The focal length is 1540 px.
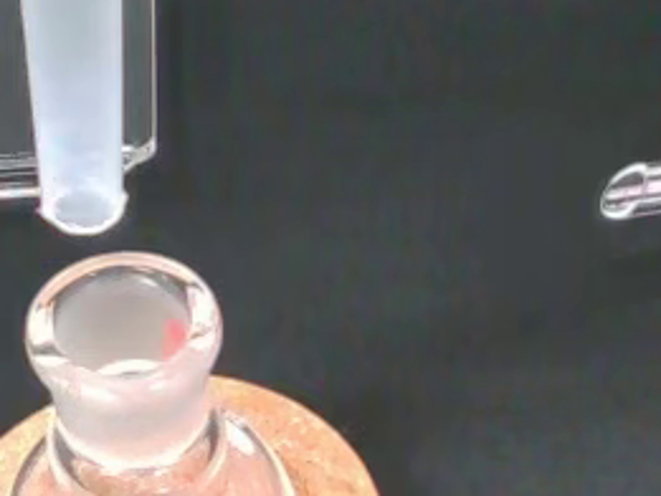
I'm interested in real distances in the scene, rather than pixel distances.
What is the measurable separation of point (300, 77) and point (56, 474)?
0.18m

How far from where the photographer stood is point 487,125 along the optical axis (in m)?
0.38

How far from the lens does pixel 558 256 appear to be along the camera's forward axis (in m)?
0.34

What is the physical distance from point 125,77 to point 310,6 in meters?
0.05

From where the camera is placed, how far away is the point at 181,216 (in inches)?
14.09

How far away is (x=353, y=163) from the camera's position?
0.37 m

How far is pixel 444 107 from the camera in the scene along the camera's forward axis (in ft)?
1.25

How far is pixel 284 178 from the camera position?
36.5 cm

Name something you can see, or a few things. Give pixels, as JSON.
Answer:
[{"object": "small clear round-bottom flask", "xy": [135, 492]}]

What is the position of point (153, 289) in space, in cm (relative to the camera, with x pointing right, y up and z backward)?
(-2.5, -0.6, -21.7)

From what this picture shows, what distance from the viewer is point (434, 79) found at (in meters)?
0.39

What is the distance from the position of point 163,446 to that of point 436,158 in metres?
0.16

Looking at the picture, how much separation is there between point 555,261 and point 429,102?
61mm

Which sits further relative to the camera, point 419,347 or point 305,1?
point 305,1

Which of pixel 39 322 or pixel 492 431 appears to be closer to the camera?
pixel 39 322

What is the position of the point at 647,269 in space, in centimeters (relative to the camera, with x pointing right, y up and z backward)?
(7.0, -0.5, -34.1)

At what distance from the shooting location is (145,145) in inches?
14.69

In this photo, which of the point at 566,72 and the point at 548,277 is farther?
the point at 566,72
